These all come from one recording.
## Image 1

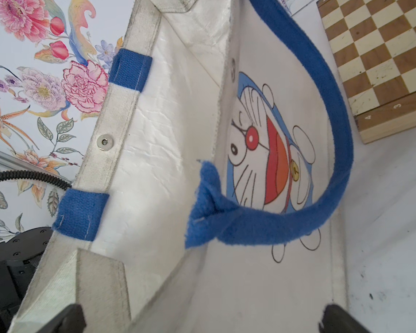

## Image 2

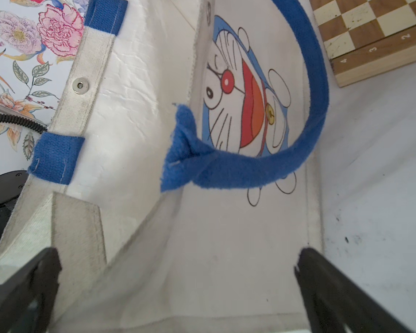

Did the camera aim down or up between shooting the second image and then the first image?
up
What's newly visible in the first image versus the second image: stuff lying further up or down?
up
